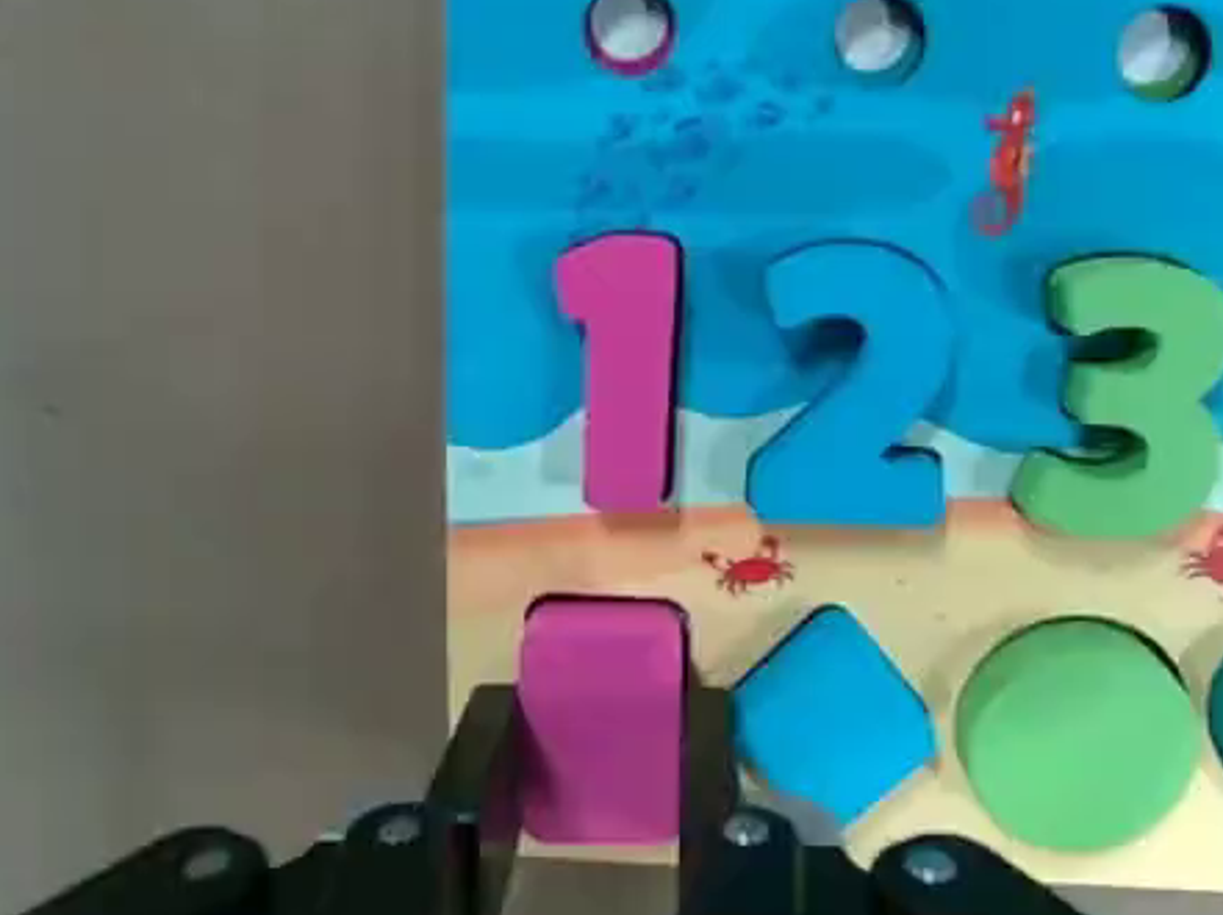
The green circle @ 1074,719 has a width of 3.2 cm.
